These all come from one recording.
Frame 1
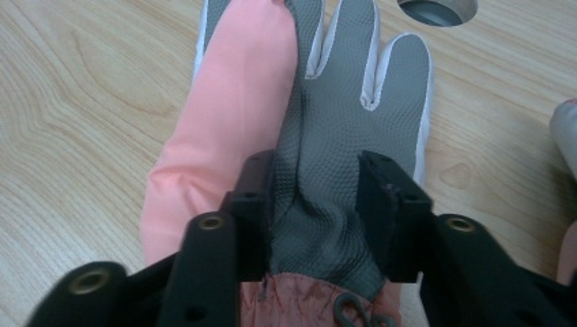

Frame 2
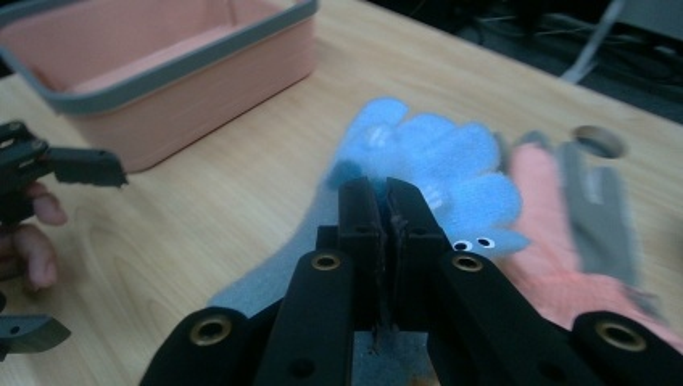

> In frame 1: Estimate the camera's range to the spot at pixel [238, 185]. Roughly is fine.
80 millimetres
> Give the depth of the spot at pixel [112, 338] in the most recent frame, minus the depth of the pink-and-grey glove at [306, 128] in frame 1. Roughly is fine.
118 millimetres
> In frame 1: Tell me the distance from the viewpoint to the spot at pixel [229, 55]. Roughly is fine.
107 millimetres
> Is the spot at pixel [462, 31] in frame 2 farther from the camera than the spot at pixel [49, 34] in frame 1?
yes
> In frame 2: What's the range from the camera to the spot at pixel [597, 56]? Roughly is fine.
1580 millimetres
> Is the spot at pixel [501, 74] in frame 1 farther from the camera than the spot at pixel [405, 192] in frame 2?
yes
